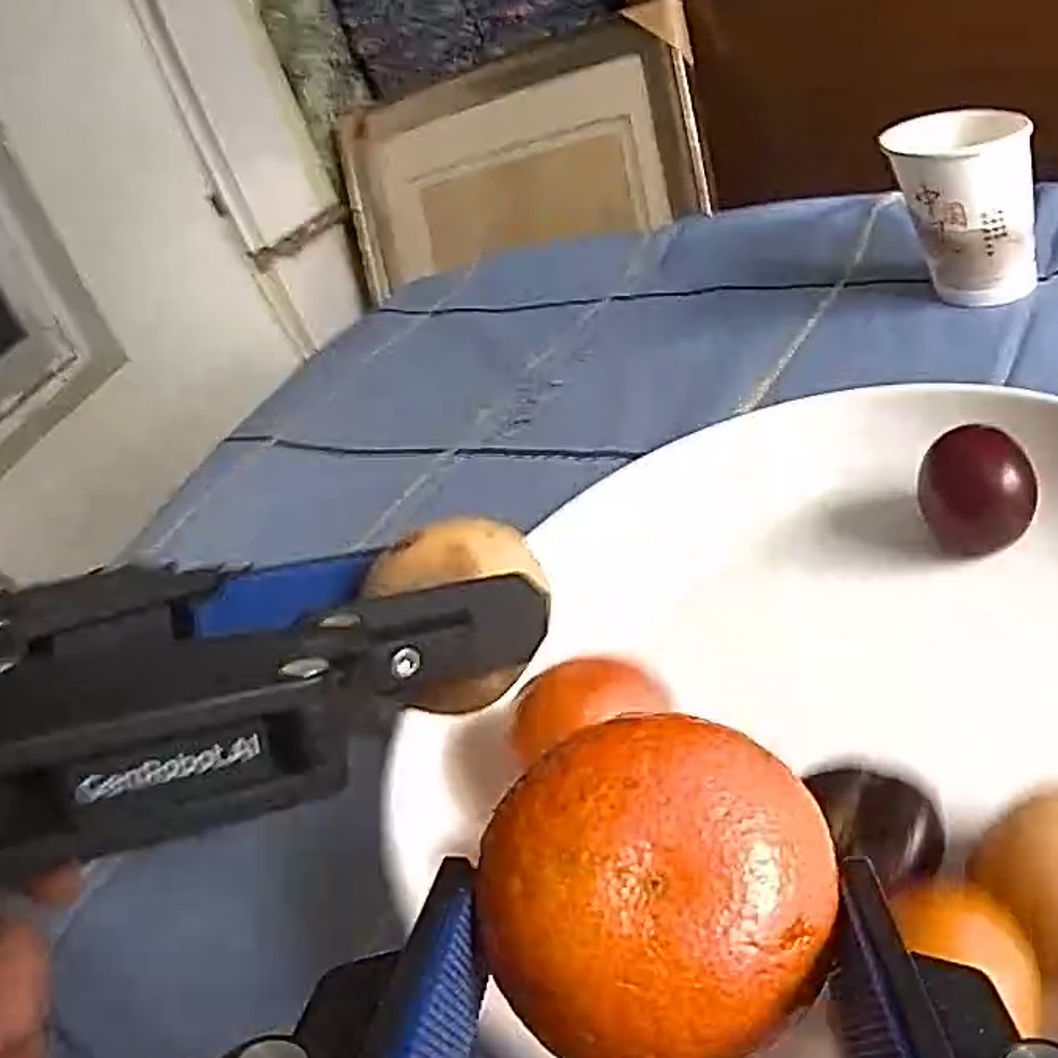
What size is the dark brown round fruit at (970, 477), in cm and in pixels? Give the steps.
True span ≈ 4.0 cm
Edge pixels: (947, 431), (1005, 545)
Apparent span = √((1005 − 947)² + (545 − 431)²) = 128 px
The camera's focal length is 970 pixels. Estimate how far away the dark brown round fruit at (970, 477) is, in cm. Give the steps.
Distance from the camera = focal length × true span / apparent span = 970 × 4.0 / 128 = 30.3 cm
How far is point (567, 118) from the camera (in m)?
1.25
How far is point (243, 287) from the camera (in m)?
1.42
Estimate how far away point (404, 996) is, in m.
0.08
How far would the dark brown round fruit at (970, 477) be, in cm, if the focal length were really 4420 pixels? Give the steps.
Distance from the camera = focal length × true span / apparent span = 4420 × 4.0 / 128 = 138.1 cm
